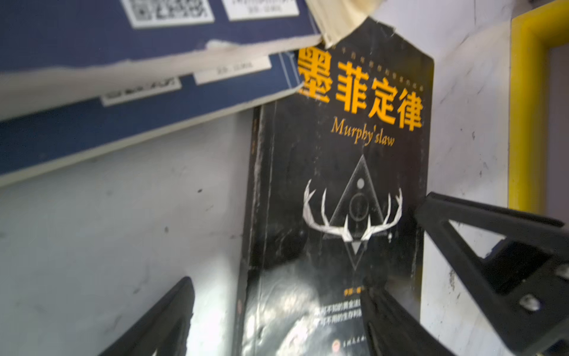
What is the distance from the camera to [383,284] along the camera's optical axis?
0.456 ft

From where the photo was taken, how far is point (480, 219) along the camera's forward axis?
0.395ft

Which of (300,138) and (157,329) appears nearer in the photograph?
(157,329)

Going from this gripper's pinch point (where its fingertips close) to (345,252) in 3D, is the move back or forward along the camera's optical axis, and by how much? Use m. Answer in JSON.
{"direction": "forward", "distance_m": 0.028}

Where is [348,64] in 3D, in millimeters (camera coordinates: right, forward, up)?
(42, 122, 64)

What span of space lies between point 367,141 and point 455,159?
184 mm

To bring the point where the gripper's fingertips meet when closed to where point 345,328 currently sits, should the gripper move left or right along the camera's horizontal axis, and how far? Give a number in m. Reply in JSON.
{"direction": "right", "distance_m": 0.042}

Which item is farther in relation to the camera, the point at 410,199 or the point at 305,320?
the point at 410,199

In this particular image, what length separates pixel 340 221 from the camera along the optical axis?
0.395ft

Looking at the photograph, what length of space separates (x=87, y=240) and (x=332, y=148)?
12.1cm

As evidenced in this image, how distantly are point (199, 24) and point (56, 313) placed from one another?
11.4cm

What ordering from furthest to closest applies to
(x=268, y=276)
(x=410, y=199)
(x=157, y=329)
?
1. (x=410, y=199)
2. (x=268, y=276)
3. (x=157, y=329)

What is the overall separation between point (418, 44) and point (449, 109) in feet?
0.277

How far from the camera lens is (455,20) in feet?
0.737

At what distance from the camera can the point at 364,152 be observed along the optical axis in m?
0.130

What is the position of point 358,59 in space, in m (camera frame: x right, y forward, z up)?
(0.050, 0.126, 0.068)

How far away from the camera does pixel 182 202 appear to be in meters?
0.096

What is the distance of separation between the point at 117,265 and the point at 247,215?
0.057m

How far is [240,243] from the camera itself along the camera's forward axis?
0.364 feet

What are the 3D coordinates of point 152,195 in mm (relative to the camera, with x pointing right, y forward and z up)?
(-57, 90, -8)

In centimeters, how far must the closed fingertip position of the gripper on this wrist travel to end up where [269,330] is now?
2.3

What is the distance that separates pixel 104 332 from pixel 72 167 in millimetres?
65

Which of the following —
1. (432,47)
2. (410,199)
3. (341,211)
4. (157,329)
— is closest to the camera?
(157,329)

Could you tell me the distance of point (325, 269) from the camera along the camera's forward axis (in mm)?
115

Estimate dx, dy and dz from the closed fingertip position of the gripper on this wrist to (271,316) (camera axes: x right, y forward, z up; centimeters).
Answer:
(-0.3, 0.6, -1.5)

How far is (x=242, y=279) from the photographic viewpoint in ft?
0.323

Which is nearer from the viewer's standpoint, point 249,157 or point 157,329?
point 157,329
